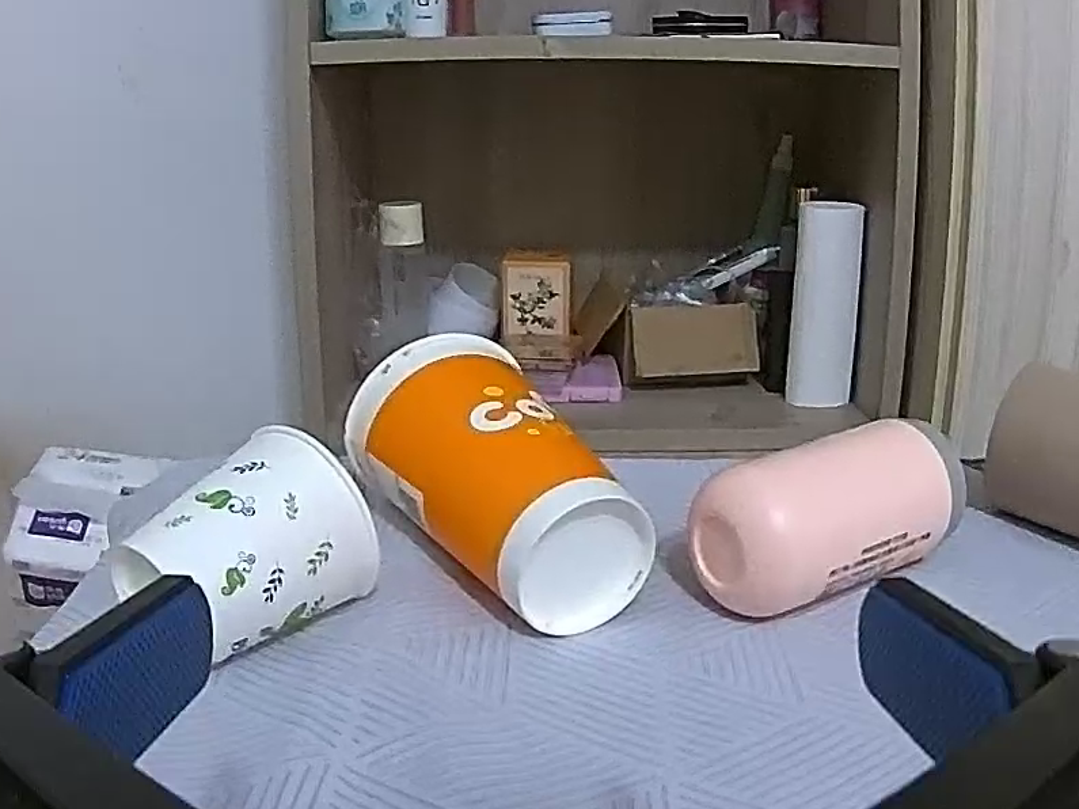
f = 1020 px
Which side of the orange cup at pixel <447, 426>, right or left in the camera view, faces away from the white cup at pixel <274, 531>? Right
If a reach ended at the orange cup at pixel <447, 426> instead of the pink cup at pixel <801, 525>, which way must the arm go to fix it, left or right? Right
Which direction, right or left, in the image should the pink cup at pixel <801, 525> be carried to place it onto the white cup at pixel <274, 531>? Left
